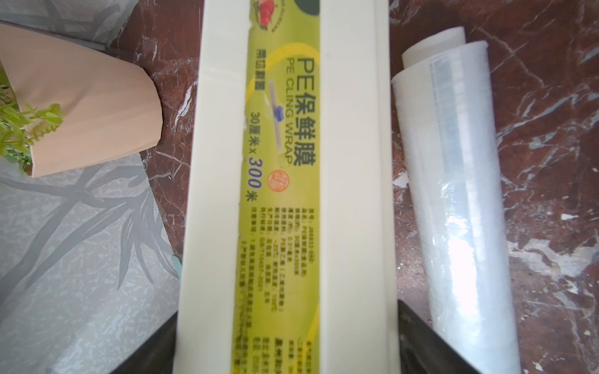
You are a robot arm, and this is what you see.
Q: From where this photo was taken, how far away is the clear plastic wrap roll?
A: About 0.148 metres from the camera.
